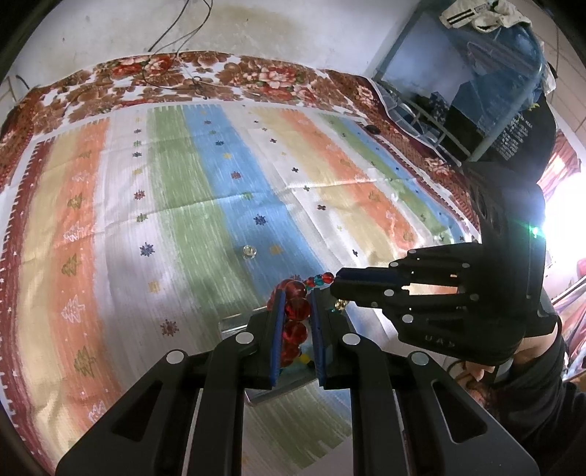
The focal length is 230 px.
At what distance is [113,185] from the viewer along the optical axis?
0.968 feet

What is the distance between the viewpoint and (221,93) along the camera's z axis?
2.064 feet

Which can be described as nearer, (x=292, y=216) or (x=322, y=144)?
(x=292, y=216)

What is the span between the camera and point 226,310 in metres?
0.271

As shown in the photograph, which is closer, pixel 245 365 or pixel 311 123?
pixel 245 365

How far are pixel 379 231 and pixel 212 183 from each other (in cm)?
35.8

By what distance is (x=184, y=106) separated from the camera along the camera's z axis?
1.672ft

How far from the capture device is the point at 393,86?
45.71 inches

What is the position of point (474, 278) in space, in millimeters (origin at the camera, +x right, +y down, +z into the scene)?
(128, 27, 124)

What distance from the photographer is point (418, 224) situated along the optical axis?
1.829 ft

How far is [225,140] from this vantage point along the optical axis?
0.470m

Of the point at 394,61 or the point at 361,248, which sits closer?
the point at 361,248

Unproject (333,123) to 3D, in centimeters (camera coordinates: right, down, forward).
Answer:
(14.1, -46.0, 78.1)

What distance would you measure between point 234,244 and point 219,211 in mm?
66

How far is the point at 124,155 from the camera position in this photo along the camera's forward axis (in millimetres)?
339

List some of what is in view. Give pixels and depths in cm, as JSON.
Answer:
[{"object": "brown floral blanket", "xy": [227, 73], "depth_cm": 69.5}]

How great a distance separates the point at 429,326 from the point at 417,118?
142.1cm

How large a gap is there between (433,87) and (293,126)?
1710 millimetres
